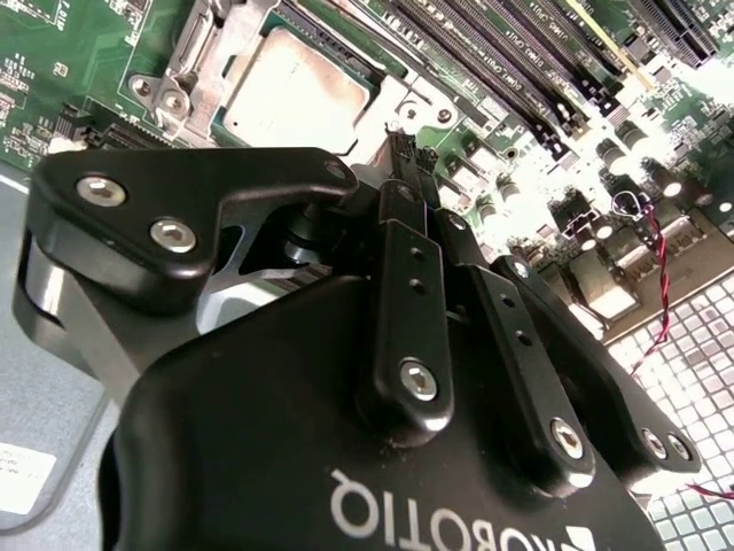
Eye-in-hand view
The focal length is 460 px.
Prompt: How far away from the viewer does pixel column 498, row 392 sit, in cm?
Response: 8.4 centimeters.

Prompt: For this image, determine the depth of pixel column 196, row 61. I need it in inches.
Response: 5.9 inches.

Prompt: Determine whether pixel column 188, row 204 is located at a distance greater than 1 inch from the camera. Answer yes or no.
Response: Yes.

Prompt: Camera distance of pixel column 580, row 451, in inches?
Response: 2.9 inches.

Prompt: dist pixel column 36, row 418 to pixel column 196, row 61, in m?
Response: 0.123 meters.

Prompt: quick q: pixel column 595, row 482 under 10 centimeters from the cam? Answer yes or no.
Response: Yes.

